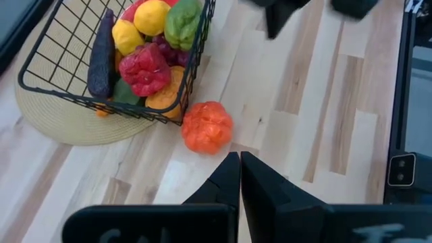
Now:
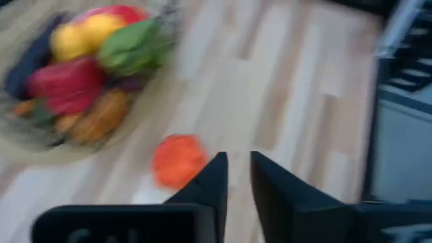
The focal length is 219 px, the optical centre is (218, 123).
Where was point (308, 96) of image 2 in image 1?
[330, 58]
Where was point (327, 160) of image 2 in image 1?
[352, 119]
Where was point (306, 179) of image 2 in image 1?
[332, 137]
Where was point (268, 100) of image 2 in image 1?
[289, 66]
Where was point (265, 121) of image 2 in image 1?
[288, 86]
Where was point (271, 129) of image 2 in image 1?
[294, 93]
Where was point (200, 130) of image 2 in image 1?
[225, 99]
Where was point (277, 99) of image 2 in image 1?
[298, 64]
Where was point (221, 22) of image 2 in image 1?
out of view
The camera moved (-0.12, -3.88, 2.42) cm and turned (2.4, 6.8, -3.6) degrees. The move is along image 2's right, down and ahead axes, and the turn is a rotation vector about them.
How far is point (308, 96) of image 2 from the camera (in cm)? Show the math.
Same point in image 1: (330, 58)
Lens distortion: small
Without the rotation = (330, 58) rotated by (-2.4, -6.8, 3.6) degrees = (301, 77)
Parallax in y = 77 - 96 = -19 px
Pixels from centre = 77 - 123 = -46 px
Depth = (focal length * move down - pixels from centre * move ahead) / parallax = (219 * (-3.88) - (-46) * 2.42) / (-19) = (-849.72 - (-111.32)) / (-19) = -738.4 / (-19) = 38.9 cm
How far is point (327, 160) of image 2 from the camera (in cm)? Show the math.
Same point in image 1: (352, 119)
Lens distortion: small
Without the rotation = (352, 119) rotated by (-2.4, -6.8, 3.6) degrees = (318, 135)
Parallax in y = 135 - 160 = -25 px
Pixels from centre = 135 - 123 = 12 px
Depth = (focal length * move down - pixels from centre * move ahead) / parallax = (219 * (-3.88) - 12 * 2.42) / (-25) = (-849.72 - 29.04) / (-25) = -878.76 / (-25) = 35.2 cm
